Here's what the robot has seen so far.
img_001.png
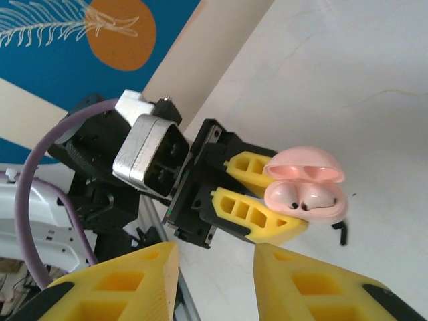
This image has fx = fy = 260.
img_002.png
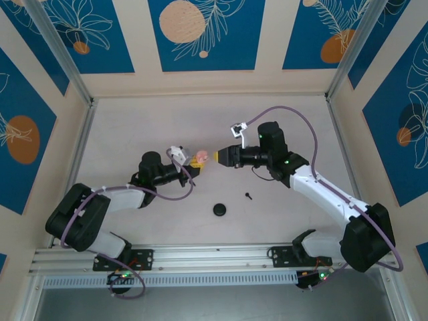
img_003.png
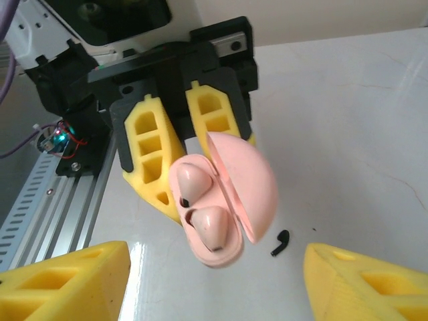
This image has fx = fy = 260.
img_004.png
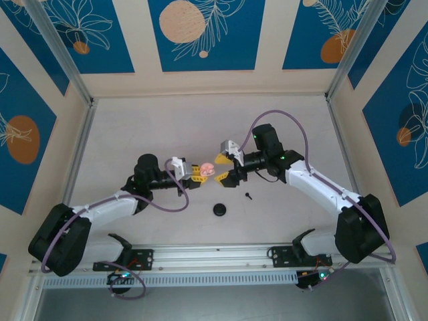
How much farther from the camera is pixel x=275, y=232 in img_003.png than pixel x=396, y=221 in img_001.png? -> 0.048 m
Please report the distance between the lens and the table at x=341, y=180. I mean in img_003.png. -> ~0.346 m
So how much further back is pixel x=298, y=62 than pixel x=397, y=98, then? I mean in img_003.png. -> ~0.105 m
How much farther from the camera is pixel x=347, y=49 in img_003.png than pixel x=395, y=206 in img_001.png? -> 0.285 m
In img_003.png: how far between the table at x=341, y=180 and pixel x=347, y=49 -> ~0.354 m
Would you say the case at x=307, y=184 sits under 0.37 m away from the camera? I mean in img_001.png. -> yes
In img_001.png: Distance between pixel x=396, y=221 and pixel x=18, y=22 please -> ~0.706 m
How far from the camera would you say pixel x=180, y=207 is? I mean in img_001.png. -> ~0.196 m
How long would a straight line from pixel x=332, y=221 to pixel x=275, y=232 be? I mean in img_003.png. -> ~0.068 m
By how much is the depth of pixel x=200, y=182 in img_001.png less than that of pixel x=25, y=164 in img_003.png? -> 0.233 m
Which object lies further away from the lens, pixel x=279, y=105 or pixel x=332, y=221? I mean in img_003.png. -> pixel x=279, y=105
